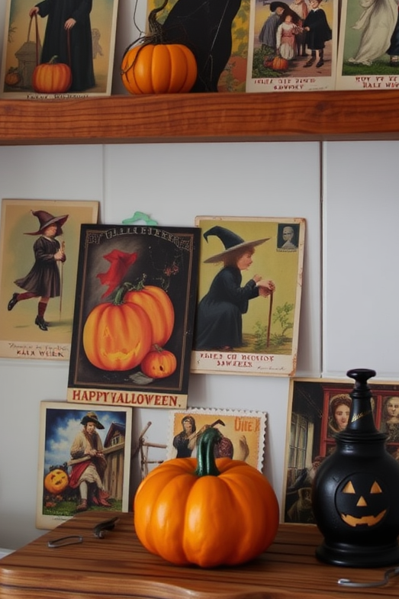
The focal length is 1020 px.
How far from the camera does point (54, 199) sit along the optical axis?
1438 mm

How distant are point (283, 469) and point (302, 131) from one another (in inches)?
18.3

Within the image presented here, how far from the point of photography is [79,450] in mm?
1427

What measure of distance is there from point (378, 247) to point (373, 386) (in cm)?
18

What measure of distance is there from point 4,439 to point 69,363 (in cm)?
15

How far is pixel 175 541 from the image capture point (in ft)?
3.61

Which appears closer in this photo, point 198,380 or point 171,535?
point 171,535

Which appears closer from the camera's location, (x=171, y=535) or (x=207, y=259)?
(x=171, y=535)

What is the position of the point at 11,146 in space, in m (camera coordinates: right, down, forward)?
(-0.27, -0.22, 1.44)

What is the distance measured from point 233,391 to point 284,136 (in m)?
0.38

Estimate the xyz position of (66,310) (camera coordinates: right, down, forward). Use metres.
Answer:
(-0.19, 0.02, 1.43)

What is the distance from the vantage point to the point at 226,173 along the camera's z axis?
4.50 feet

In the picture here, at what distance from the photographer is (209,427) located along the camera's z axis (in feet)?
4.54

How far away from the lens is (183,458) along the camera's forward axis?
128cm

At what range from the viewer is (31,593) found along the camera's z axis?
109cm

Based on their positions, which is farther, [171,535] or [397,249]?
[397,249]

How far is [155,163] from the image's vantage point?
55.0 inches

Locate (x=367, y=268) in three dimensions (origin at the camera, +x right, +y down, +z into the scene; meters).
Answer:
(0.22, -0.04, 1.33)

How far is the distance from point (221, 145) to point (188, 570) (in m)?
0.56

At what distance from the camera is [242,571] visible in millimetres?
1101

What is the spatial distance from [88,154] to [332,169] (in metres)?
0.34
